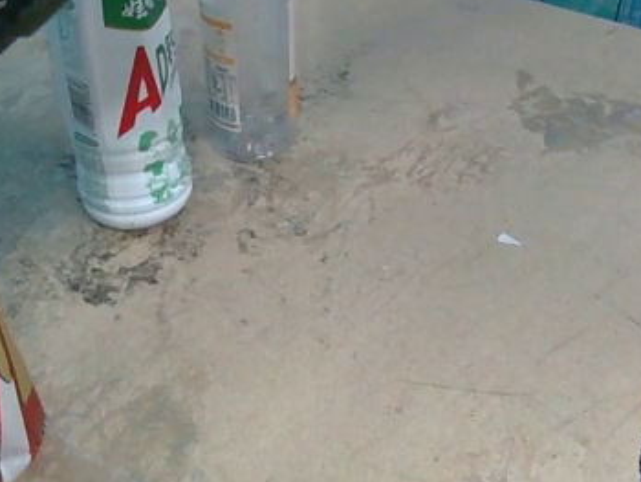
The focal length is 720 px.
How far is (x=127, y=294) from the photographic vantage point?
0.38 metres

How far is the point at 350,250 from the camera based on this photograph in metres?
0.41

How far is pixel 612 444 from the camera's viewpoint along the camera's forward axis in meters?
0.32

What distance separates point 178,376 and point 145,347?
2.5 cm

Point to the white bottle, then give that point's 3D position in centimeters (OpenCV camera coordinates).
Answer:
[130,85], at (-9.6, -7.9, 35.7)

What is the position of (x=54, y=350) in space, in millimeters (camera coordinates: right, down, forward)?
(-130, 53, 353)

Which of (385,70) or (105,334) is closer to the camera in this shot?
(105,334)

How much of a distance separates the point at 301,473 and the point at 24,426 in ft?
0.38

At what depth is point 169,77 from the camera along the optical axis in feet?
1.24

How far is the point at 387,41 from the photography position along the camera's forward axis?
2.014 feet

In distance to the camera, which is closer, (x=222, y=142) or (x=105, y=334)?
(x=105, y=334)

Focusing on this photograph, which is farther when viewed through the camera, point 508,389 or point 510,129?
point 510,129

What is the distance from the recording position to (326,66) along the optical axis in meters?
0.58

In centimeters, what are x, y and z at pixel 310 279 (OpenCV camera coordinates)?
(-0.5, 2.0, 39.0)

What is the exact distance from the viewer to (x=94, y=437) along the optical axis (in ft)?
1.04

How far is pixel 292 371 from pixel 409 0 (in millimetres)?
460

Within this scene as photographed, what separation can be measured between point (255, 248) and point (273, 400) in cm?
10.4

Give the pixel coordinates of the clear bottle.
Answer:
[246,39]

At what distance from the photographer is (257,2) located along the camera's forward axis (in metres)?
0.40
